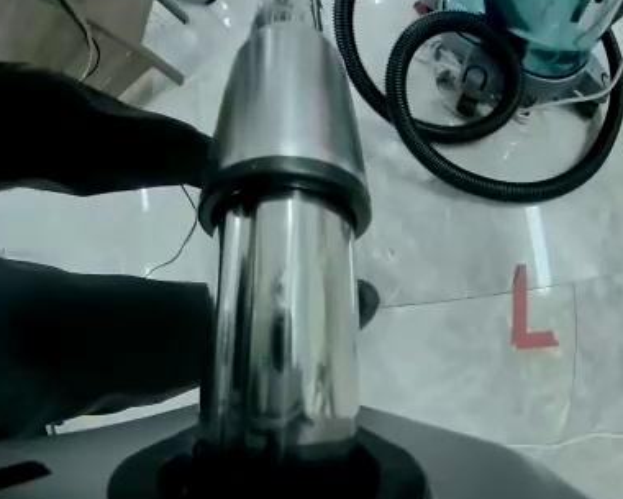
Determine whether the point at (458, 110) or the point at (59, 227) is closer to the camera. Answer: The point at (458, 110)
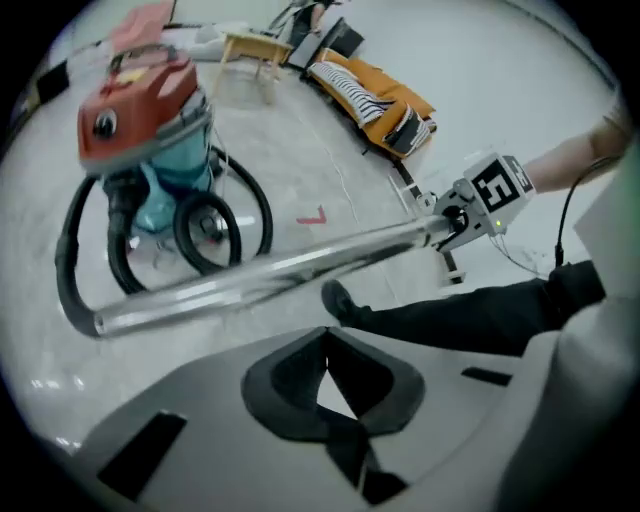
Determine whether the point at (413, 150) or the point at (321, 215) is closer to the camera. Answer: The point at (321, 215)
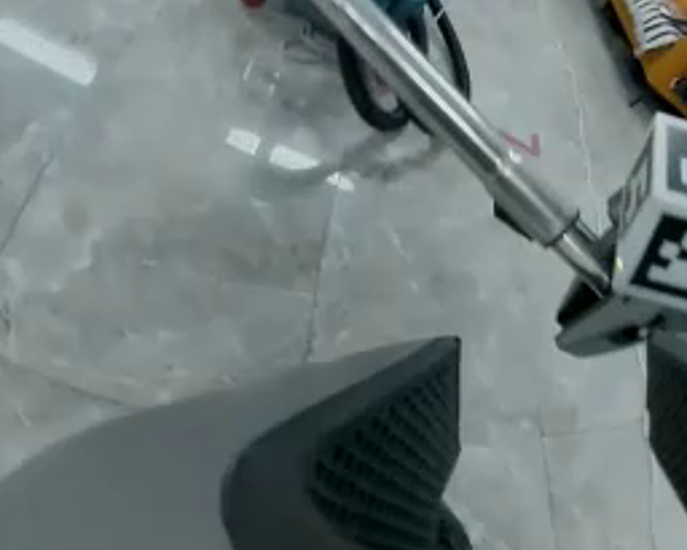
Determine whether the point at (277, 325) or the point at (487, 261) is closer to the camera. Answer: The point at (277, 325)
